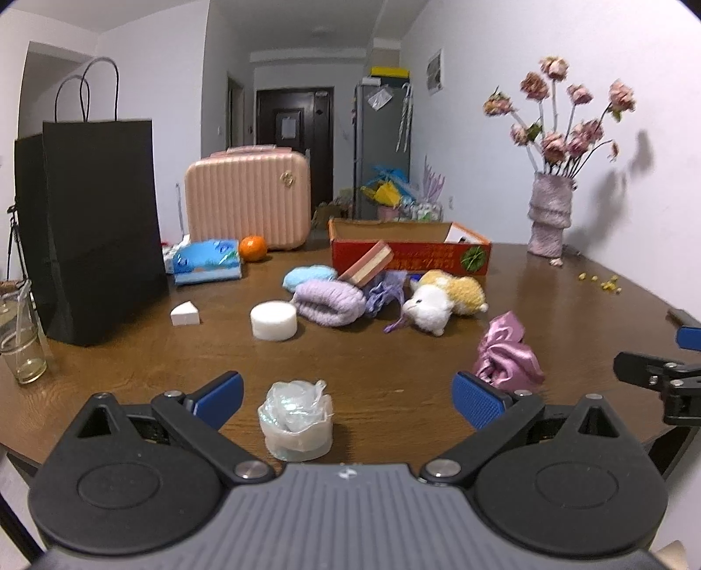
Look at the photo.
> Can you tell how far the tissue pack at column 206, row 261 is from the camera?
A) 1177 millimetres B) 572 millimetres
B
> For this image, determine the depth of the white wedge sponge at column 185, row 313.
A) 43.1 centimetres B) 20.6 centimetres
A
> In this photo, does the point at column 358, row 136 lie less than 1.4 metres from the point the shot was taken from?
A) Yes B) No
B
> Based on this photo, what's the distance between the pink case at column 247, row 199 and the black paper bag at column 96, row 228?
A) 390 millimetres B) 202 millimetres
A
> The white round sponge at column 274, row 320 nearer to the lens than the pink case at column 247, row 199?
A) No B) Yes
B
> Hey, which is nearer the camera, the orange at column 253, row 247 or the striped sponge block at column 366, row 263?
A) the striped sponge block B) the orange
A
